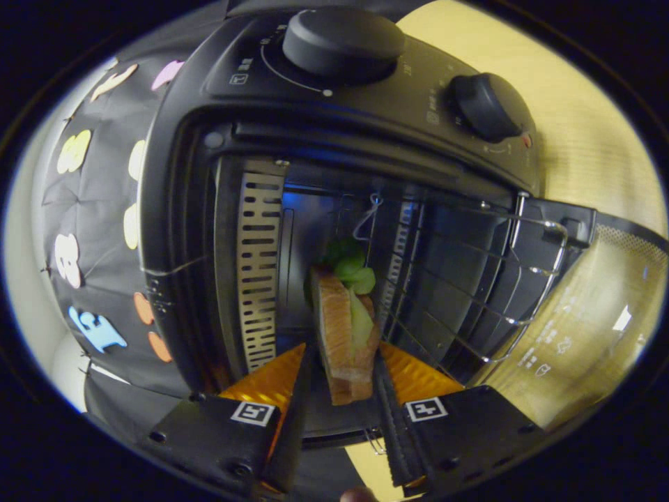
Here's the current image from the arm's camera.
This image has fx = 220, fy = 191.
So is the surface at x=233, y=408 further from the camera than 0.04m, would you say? yes
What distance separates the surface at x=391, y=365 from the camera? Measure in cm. 10.3
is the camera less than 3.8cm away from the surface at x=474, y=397 no
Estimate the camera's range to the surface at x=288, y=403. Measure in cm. 6.9
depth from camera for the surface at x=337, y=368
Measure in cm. 10.3
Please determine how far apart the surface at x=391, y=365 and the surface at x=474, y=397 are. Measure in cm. 5.5
